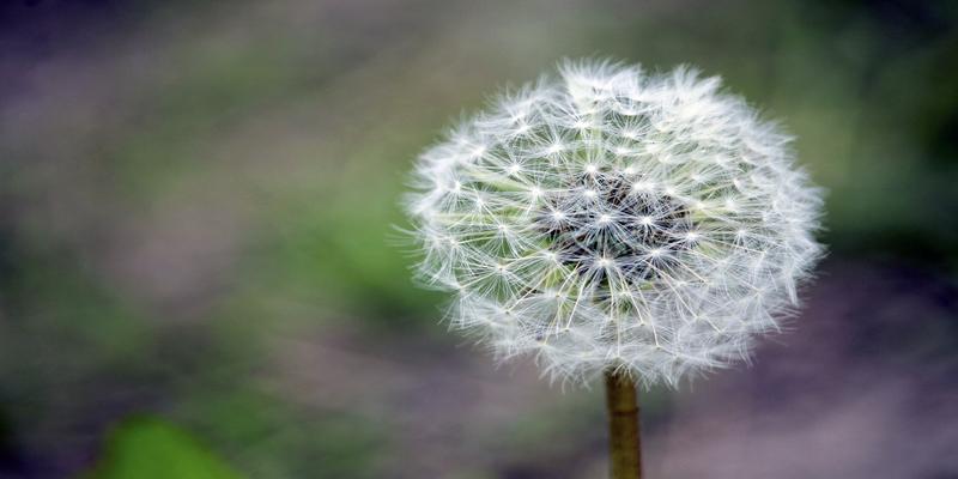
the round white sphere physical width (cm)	4
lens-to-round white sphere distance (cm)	14
